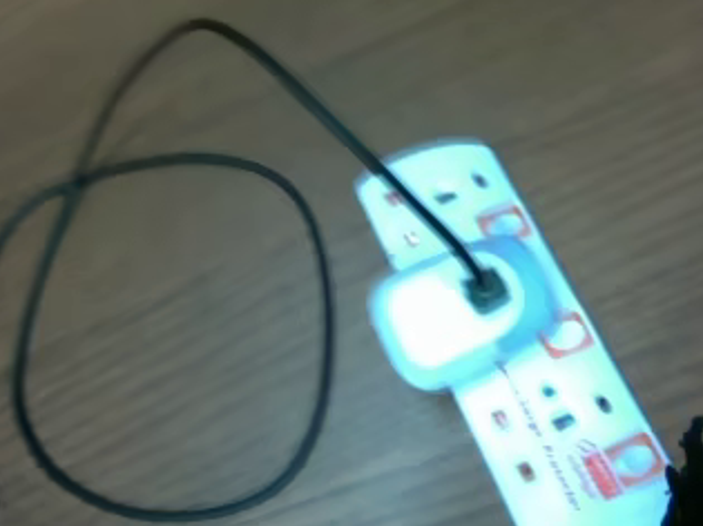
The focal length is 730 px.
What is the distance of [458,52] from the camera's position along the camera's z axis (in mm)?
379

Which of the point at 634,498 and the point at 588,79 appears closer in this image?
the point at 634,498

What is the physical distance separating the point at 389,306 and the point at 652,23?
0.674ft

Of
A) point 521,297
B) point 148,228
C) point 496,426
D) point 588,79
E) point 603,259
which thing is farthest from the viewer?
point 148,228

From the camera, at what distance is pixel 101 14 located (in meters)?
0.436

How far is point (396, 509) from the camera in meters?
0.327

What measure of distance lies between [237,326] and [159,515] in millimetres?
96

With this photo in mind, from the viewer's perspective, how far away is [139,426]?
0.361m

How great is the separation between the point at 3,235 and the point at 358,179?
0.208 meters

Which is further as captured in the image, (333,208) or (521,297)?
(333,208)

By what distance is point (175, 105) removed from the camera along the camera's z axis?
0.407m

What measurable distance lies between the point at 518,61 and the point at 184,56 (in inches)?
7.47

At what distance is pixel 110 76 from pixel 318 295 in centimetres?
19.0

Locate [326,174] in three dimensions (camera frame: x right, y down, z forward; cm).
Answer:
(-1.3, -4.6, 37.5)

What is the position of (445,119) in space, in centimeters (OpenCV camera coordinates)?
(4.8, -7.4, 37.1)

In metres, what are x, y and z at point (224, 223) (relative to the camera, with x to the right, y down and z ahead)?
(-0.067, -0.021, 0.381)

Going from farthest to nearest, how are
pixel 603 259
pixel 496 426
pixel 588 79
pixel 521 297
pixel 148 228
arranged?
pixel 148 228 → pixel 588 79 → pixel 603 259 → pixel 496 426 → pixel 521 297

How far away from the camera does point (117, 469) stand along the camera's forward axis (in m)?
0.357

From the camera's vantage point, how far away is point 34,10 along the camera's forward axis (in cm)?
44.9

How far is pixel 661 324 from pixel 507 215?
82mm

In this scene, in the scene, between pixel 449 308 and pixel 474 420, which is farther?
pixel 474 420

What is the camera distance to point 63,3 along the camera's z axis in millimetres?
445

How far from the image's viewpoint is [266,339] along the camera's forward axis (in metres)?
0.359
